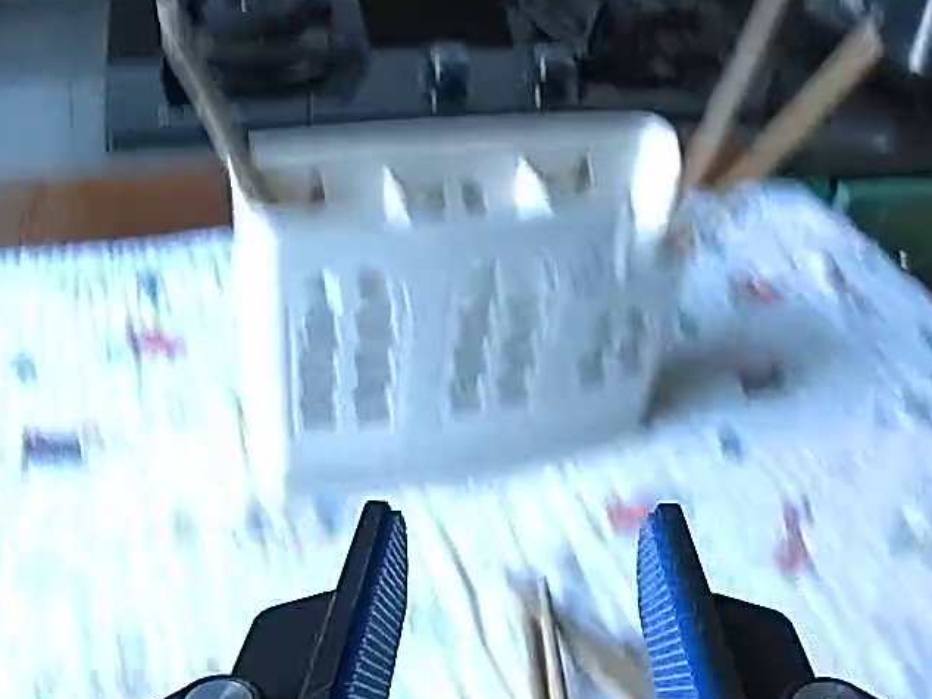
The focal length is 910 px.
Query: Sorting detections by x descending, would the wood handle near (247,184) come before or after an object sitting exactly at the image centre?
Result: After
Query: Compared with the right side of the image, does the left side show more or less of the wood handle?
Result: More
